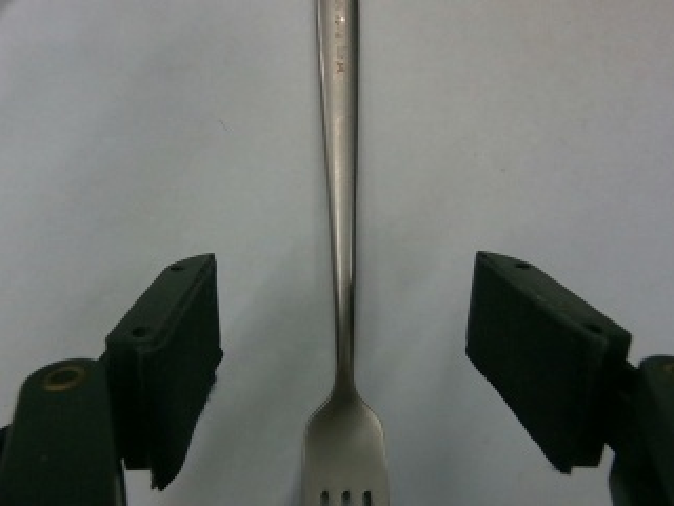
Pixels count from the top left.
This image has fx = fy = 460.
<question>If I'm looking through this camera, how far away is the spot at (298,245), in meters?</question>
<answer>0.134</answer>
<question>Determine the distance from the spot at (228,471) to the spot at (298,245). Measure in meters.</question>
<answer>0.067</answer>
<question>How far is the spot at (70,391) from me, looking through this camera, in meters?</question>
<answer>0.060</answer>
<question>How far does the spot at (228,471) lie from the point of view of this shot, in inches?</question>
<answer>5.0</answer>
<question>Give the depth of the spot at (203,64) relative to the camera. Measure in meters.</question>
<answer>0.138</answer>
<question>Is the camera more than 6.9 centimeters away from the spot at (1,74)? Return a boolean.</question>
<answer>true</answer>
